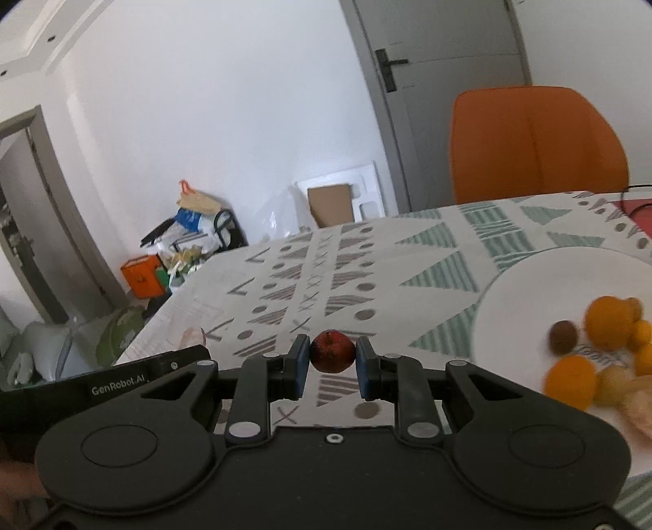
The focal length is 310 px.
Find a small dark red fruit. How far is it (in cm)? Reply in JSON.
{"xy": [331, 350], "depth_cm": 12.3}
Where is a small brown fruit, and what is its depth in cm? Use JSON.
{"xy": [562, 338], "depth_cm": 16.6}
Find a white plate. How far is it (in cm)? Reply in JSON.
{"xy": [529, 285], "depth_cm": 20.9}
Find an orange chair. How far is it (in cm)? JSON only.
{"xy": [534, 142], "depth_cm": 55.0}
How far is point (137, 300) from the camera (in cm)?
231.4
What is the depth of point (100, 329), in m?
2.128
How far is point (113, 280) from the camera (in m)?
2.196
